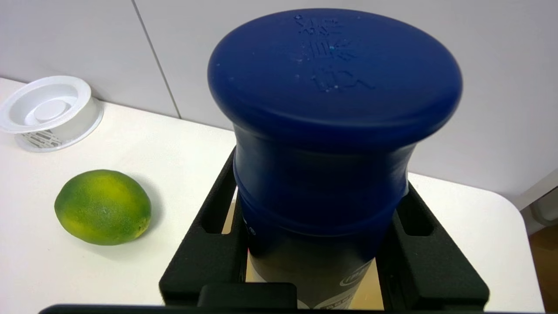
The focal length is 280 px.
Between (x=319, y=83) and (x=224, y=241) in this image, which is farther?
(x=224, y=241)

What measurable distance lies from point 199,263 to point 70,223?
0.715 feet

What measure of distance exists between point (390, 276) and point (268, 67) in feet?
0.235

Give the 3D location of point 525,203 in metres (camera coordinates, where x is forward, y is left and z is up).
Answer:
(0.306, -0.267, -0.049)

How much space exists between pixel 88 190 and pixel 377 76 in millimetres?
260

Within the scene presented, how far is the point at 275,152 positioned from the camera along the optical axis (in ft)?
0.205

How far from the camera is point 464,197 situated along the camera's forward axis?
0.304m

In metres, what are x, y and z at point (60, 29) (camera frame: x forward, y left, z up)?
(0.322, 0.254, 0.148)

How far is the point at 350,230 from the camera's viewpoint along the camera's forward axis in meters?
0.076

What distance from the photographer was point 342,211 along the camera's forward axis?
71 mm

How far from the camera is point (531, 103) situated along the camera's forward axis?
0.721 feet

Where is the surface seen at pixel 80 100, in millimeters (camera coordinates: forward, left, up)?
(354, 253, 74)

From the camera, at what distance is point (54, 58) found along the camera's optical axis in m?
0.365

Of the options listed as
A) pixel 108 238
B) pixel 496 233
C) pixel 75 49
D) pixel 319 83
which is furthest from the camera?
pixel 75 49

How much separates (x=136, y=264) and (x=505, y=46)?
346mm

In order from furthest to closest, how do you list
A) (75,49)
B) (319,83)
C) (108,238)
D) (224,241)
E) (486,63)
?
(75,49) → (108,238) → (486,63) → (224,241) → (319,83)

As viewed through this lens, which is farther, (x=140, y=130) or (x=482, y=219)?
(x=140, y=130)

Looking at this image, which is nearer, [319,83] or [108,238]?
[319,83]

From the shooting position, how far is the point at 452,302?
0.068 meters

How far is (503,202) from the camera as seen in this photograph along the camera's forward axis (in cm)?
30.3

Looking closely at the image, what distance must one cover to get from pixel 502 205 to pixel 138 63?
0.435m

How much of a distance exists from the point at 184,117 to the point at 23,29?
0.695 feet

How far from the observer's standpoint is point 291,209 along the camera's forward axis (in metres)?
0.073
